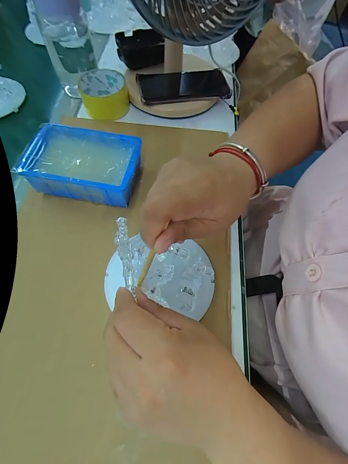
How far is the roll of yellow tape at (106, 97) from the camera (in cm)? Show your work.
Opposite edges: (103, 69), (103, 120)
Real size ≈ 9.2 cm
Size in pixels = 120 - 69 = 51 px
Focal length ≈ 230 px
Distance from the camera = focal length · real size / size in pixels = 230 · 9.2 / 51 = 41.5 cm
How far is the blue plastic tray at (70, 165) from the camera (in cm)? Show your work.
Opposite edges: (21, 153), (138, 174)
Real size ≈ 17.1 cm
Size in pixels = √((138 - 21)² + (174 - 153)²) = 119 px
Distance from the camera = focal length · real size / size in pixels = 230 · 17.1 / 119 = 33.1 cm
